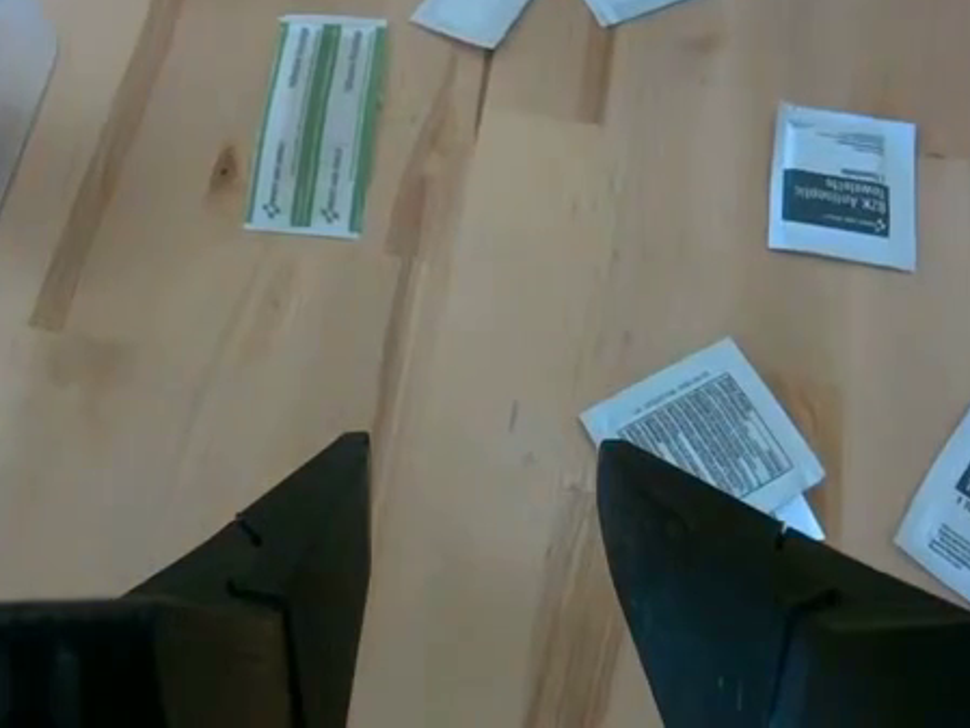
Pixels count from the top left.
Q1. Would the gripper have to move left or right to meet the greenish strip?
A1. left

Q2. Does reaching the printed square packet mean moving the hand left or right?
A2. right

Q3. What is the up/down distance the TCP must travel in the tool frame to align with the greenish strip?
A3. up 5.5 centimetres

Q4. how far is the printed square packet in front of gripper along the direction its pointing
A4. about 9.5 centimetres

